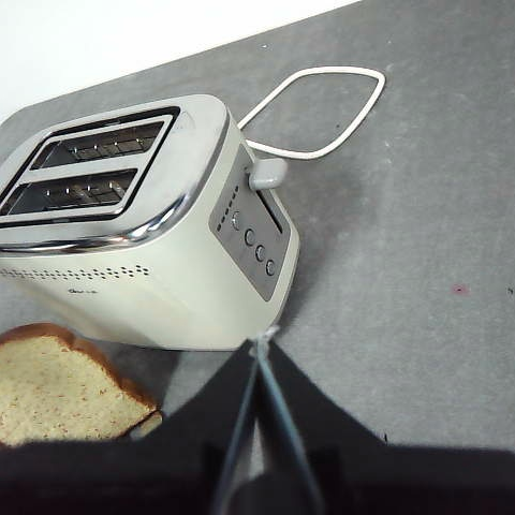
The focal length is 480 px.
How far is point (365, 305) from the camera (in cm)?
42.1
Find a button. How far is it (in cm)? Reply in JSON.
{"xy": [250, 238], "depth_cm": 37.9}
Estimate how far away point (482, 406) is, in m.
0.34
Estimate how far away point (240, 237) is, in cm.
36.7
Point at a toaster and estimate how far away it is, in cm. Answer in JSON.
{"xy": [138, 219], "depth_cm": 31.7}
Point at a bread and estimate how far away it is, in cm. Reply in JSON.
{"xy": [38, 383], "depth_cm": 37.1}
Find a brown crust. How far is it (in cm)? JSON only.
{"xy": [76, 343], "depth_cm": 38.5}
